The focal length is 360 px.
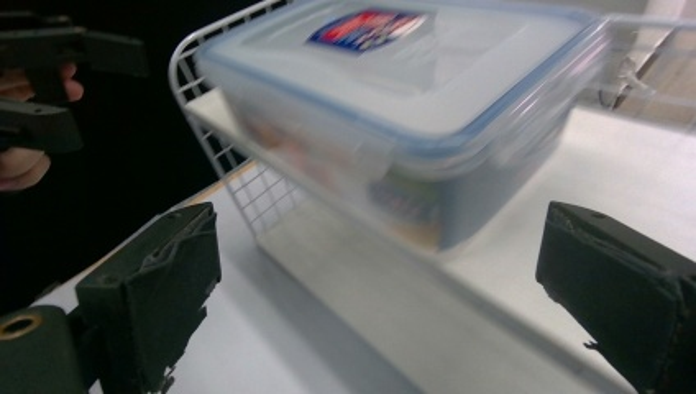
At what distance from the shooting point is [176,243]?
7.2 centimetres

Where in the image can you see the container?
[411,107]

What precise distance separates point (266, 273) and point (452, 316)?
0.710 feet

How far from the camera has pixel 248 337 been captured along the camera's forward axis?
0.371m

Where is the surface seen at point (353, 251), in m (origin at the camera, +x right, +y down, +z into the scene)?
(0.007, 0.063, 0.405)

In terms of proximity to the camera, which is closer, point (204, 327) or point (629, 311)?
point (629, 311)

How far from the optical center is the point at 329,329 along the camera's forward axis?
360 millimetres

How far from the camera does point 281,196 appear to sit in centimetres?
51.5

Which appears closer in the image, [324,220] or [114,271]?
[114,271]

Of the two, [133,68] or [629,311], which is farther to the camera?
[133,68]

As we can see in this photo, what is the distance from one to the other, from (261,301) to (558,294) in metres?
0.360

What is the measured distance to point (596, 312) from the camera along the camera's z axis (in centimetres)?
7.5

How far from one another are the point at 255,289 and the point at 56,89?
26.5 cm

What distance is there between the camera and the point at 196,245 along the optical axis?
0.078 metres

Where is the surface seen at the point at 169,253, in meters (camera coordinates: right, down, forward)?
(-0.035, 0.011, 0.070)

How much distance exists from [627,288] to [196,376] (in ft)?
1.263

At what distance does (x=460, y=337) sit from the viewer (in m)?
0.315

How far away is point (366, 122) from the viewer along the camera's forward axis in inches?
5.72
